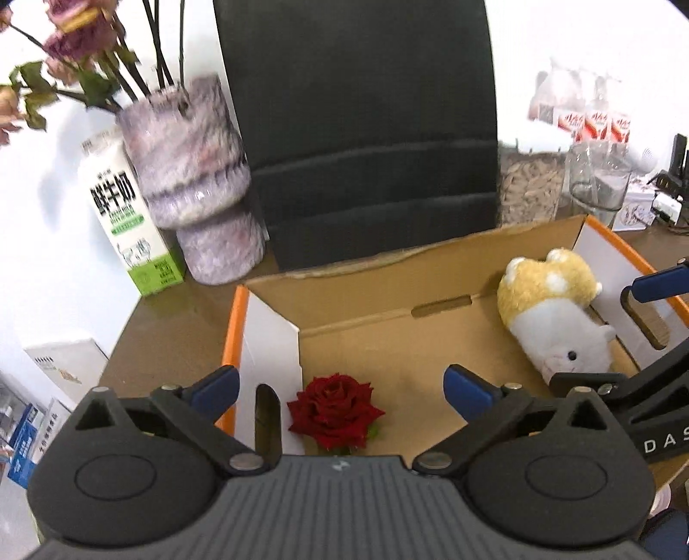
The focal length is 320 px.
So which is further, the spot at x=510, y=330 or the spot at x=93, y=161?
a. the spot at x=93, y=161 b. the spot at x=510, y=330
a. the spot at x=93, y=161
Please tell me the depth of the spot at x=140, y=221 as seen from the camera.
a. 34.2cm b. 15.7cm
a. 34.2cm
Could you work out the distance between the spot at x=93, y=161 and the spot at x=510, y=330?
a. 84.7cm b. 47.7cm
b. 47.7cm
